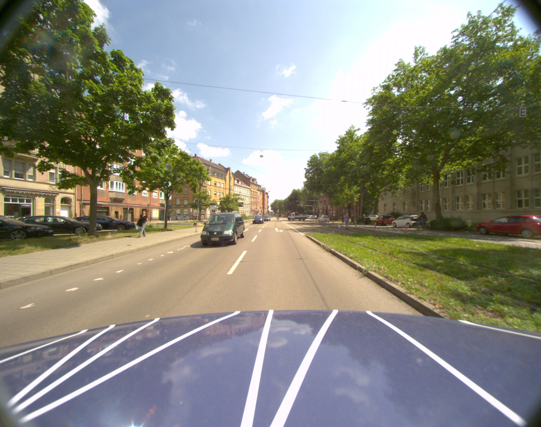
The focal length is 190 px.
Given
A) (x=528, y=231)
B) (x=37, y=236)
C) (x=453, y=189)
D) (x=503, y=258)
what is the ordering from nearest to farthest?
1. (x=503, y=258)
2. (x=37, y=236)
3. (x=528, y=231)
4. (x=453, y=189)

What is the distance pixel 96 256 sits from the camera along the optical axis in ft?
24.7

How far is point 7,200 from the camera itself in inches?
789

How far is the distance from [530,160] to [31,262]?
123ft

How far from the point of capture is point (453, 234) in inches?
600

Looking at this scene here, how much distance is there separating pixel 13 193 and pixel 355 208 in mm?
76861

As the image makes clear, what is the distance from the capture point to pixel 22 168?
2009cm

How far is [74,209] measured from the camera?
81.4 feet

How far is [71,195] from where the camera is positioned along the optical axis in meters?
24.5

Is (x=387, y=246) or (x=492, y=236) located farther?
(x=492, y=236)

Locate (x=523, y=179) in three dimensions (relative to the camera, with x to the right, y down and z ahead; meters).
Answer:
(26.36, -3.80, 19.91)

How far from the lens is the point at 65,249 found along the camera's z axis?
8403mm

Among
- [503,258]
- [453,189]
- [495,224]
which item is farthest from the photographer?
[453,189]

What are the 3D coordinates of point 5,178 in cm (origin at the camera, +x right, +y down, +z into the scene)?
(-2634, -370, 1883)

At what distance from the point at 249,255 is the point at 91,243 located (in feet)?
28.2

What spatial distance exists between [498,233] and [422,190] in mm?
24141

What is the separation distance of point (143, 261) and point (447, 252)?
1177 centimetres

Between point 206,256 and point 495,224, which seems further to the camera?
point 495,224

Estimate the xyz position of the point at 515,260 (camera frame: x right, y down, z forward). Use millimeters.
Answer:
(7890, 1449, 6145)

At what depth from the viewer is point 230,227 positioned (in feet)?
32.3

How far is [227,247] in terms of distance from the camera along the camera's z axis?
387 inches

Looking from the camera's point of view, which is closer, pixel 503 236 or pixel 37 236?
pixel 37 236

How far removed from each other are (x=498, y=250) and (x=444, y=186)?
28195 mm
